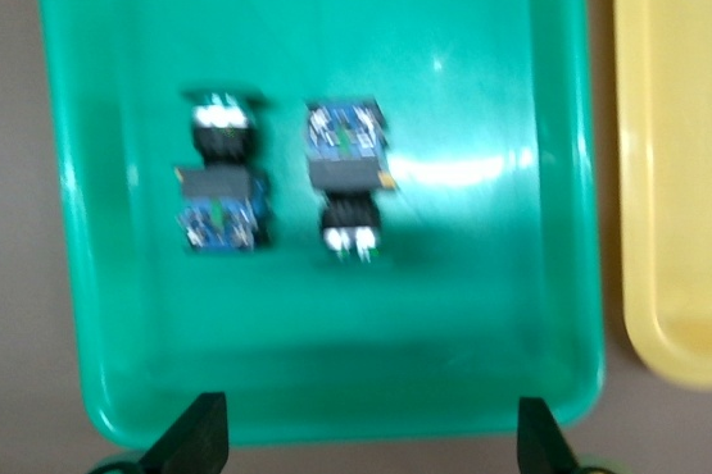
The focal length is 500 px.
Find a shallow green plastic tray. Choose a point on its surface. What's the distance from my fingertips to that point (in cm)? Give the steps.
Where the fingertips would meet: at (377, 409), depth ≈ 16.4 cm
Shallow green plastic tray: at (450, 21), depth ≈ 24.8 cm
Forward = object depth - fingertip depth = 24.8 - 16.4 = 8.4 cm
Right of the fingertips ≈ 3.1 cm
Down from the fingertips ≈ -16.4 cm
Straight-line distance = sqrt(forward^2 + right^2 + down^2) = sqrt(8.4^2 + 3.1^2 + (-16.4)^2) = 18.7 cm
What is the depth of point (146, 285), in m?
0.260
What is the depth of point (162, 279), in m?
0.261
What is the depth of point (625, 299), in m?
0.228
